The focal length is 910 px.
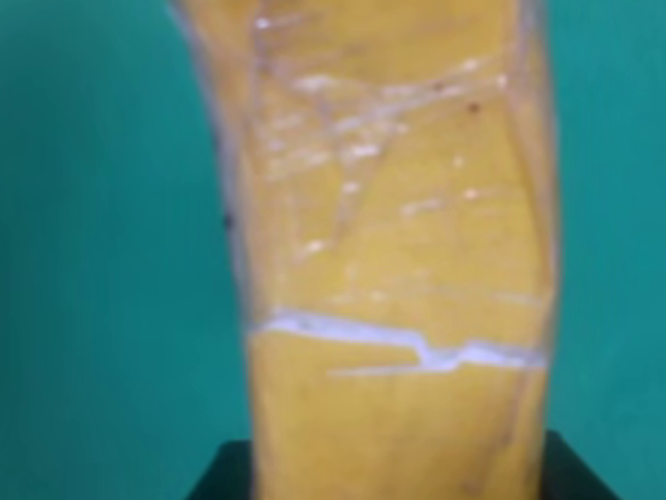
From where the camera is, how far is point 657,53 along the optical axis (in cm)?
30.0

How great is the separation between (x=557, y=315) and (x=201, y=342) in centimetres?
12.0

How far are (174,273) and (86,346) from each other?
0.04 metres

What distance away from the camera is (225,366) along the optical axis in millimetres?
308

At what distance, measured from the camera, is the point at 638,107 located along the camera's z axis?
0.30 meters

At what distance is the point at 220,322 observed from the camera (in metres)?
0.31

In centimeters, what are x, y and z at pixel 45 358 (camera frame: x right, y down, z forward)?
(-9.5, 3.6, 30.5)

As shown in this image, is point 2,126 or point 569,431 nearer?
point 2,126

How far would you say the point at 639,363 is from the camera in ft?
1.03

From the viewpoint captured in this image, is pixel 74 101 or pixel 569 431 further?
pixel 569 431

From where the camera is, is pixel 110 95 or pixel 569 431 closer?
pixel 110 95

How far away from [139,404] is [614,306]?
0.539ft

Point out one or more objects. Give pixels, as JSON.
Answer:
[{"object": "banana", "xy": [388, 231]}]

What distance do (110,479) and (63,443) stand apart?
0.02m

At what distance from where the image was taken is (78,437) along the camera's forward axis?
0.31 m

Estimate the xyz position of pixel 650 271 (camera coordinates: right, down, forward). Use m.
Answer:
(0.108, 0.007, 0.310)

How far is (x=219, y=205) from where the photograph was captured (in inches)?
11.81

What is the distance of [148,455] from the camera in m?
0.31
